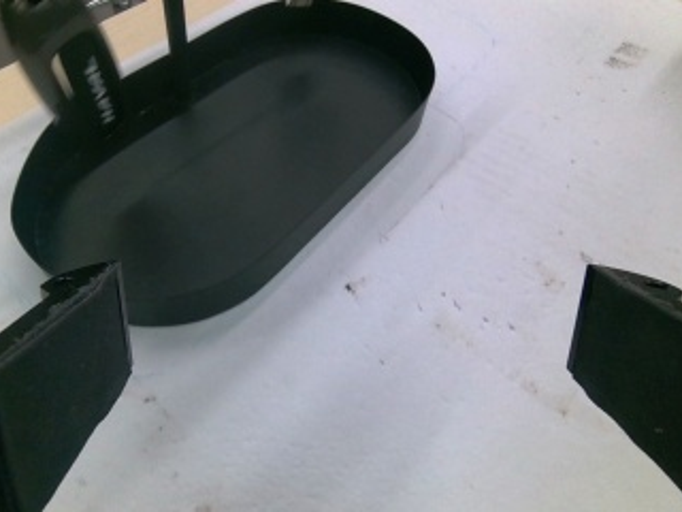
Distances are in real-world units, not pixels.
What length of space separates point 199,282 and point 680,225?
305mm

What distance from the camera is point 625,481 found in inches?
8.63

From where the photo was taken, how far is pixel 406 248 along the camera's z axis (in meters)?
0.274

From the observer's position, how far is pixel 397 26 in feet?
1.146

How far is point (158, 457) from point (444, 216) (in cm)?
20.6

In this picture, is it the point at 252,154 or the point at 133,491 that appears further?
the point at 252,154

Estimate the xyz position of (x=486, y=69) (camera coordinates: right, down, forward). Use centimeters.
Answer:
(11.8, -15.2, 38.7)

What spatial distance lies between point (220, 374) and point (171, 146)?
0.513 feet

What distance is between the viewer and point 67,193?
0.259 metres

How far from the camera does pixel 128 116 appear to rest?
0.293 m

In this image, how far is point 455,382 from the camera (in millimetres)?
233

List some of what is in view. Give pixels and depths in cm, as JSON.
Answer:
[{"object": "dark tag", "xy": [90, 88], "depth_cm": 22.9}]

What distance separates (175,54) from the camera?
28.5 centimetres

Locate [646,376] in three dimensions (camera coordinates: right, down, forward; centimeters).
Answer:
(5.1, 2.0, 8.2)

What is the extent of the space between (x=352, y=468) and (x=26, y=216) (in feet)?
0.685

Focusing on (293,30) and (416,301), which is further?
(293,30)

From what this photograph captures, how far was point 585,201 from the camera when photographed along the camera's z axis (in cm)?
31.5

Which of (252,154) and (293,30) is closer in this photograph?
(252,154)
